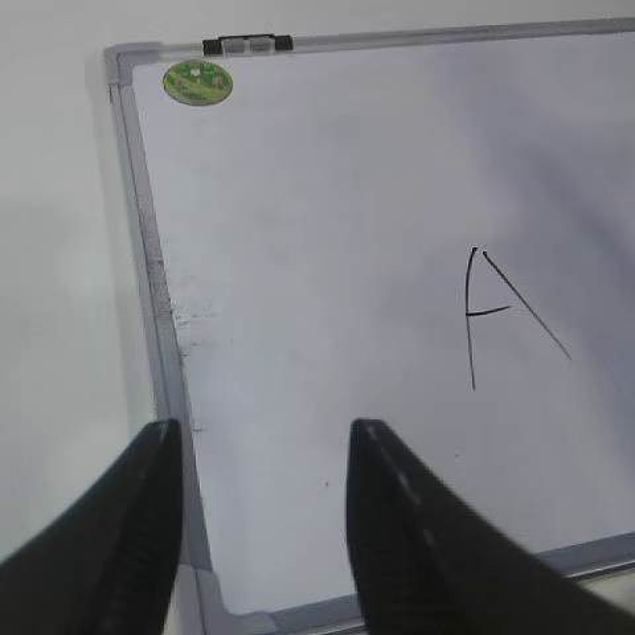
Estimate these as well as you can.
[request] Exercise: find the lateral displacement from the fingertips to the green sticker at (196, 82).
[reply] Left by 5.1 centimeters
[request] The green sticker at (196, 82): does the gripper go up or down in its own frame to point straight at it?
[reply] Up
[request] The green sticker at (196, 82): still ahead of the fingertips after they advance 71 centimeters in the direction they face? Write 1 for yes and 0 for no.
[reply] 0
